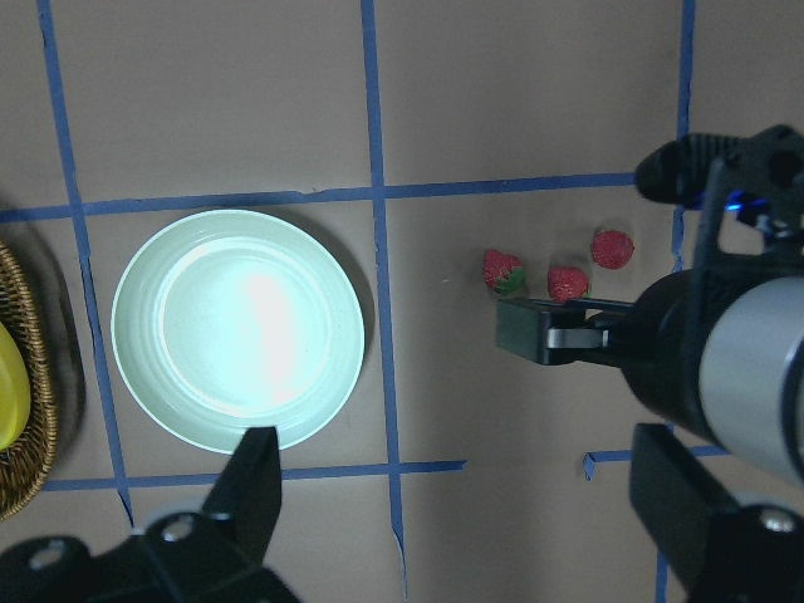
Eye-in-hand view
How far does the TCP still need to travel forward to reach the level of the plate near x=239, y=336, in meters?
Roughly 0.314 meters
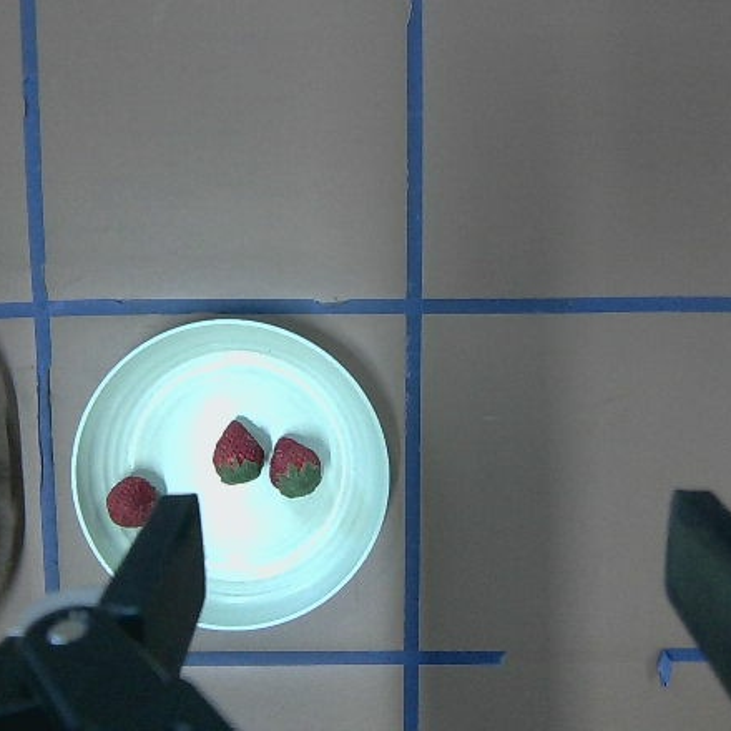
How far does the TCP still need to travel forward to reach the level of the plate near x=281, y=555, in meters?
Roughly 0.320 meters
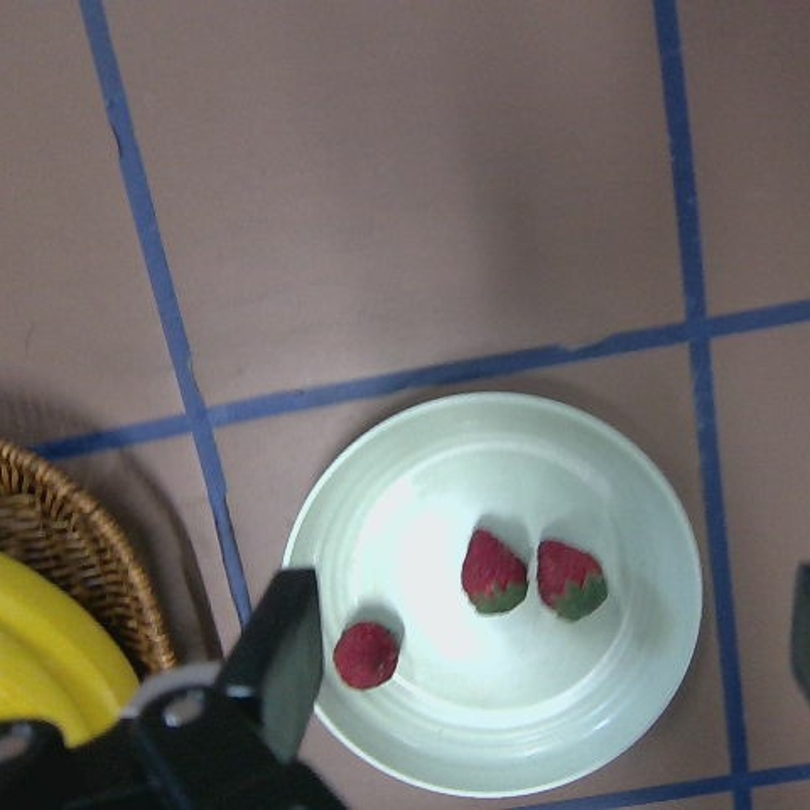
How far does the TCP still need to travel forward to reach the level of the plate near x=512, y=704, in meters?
Roughly 0.208 meters
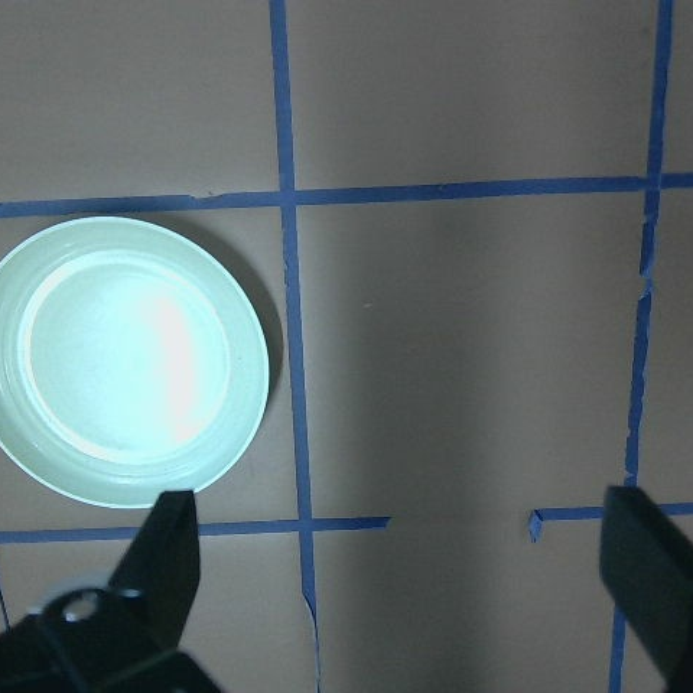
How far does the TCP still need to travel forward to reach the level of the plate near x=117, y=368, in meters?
Roughly 0.301 meters
